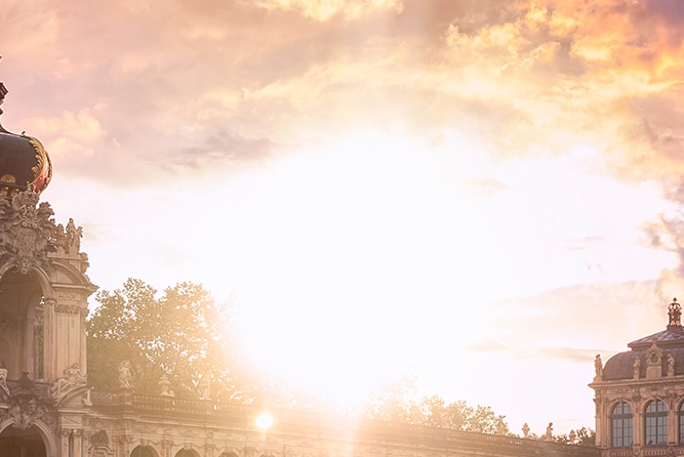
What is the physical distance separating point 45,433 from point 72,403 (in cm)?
169

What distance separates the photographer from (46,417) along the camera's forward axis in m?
71.1

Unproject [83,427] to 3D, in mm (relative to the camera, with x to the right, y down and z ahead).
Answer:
(-10544, 8129, 72203)

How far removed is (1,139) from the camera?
72.3m

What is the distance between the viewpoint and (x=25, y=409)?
2756 inches

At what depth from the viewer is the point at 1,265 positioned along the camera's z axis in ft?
230

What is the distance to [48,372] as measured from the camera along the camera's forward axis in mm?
72278

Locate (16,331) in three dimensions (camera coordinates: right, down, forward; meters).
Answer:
(-13.86, 4.41, 75.08)

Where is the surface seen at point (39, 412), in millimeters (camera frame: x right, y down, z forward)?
(-12113, 7370, 70739)

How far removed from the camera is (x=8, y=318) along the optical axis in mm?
74706

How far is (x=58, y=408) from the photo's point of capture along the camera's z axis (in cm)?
7146

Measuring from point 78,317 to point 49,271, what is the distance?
233cm

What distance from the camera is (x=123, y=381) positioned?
78.7m

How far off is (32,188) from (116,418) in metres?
10.6

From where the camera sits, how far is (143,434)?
77018 mm
